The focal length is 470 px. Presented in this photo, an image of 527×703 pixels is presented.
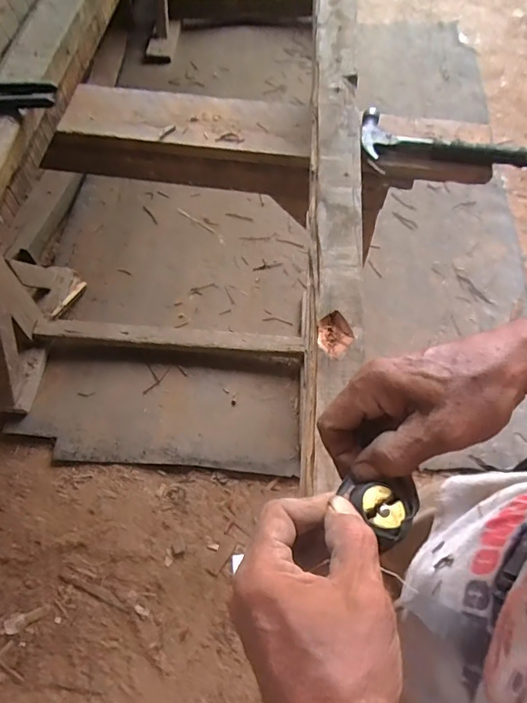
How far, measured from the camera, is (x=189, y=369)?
1305mm

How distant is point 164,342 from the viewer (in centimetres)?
128.6

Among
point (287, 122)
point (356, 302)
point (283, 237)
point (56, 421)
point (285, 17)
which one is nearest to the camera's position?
point (356, 302)

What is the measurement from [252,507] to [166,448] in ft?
0.874

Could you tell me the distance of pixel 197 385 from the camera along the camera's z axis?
128.3 centimetres

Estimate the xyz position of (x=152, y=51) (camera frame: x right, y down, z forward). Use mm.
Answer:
(-430, -1160, 1811)

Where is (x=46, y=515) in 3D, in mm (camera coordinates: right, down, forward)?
(-529, 399, 1138)

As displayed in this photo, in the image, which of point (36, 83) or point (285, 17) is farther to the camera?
point (285, 17)

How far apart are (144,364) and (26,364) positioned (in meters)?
0.303

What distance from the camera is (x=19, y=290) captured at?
1.177 metres

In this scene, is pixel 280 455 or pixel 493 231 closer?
pixel 280 455

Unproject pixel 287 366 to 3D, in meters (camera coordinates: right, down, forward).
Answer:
(0.067, 0.042, 1.318)

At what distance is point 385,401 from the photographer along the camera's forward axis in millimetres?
282

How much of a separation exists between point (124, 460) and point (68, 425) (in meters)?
0.176

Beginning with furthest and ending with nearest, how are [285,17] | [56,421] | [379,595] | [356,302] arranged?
1. [285,17]
2. [56,421]
3. [356,302]
4. [379,595]

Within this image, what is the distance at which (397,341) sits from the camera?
54.80 inches

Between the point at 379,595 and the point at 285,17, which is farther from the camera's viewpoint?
the point at 285,17

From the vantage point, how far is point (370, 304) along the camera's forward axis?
4.740 ft

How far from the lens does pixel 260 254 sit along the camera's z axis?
58.43 inches

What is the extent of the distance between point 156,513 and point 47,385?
0.450 m

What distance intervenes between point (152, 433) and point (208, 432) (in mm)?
144

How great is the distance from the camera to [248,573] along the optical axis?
235mm

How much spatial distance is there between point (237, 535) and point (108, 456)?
0.380m
